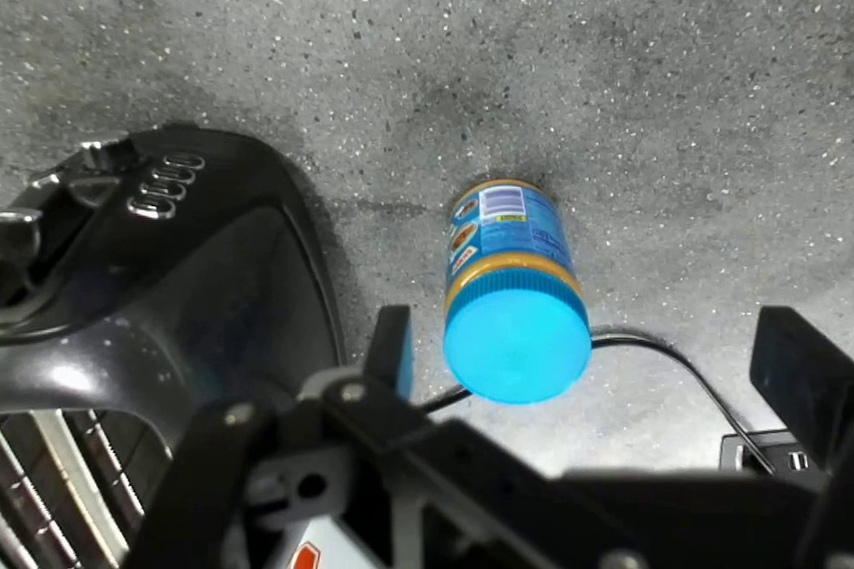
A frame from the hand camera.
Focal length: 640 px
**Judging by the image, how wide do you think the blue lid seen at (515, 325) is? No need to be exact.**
71 mm

